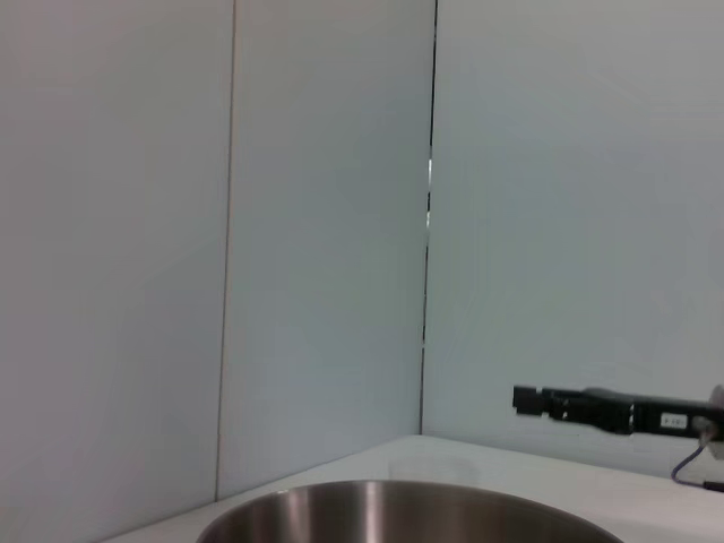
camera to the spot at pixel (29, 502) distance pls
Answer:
20.3 in.
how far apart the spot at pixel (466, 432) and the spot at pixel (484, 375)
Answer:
3.4 in.
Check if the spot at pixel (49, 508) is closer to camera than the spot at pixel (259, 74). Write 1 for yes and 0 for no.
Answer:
1
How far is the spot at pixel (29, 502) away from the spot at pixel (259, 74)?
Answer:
17.4 in.
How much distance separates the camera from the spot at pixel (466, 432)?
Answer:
37.8 in.
